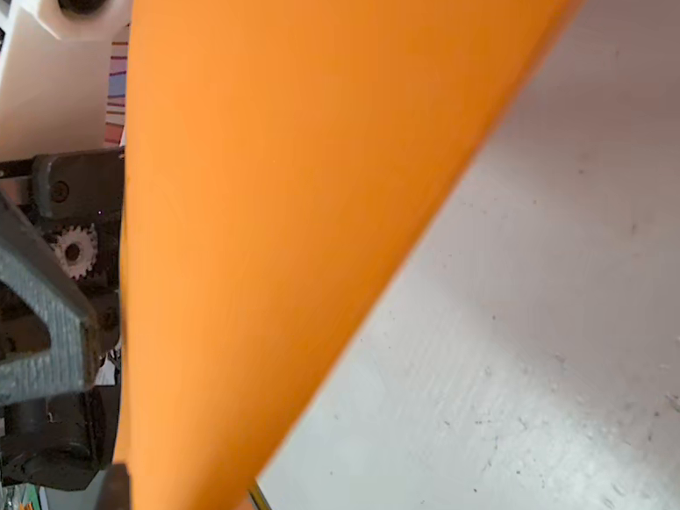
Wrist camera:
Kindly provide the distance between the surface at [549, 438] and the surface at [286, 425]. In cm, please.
23.2

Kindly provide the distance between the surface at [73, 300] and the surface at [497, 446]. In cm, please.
22.0

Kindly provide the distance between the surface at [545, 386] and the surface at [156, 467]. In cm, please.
23.2

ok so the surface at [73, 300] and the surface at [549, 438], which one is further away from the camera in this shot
surface at [549, 438]

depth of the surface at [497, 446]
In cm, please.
30.1

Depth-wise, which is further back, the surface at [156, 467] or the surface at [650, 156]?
surface at [650, 156]

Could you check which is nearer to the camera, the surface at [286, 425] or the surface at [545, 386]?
surface at [286, 425]

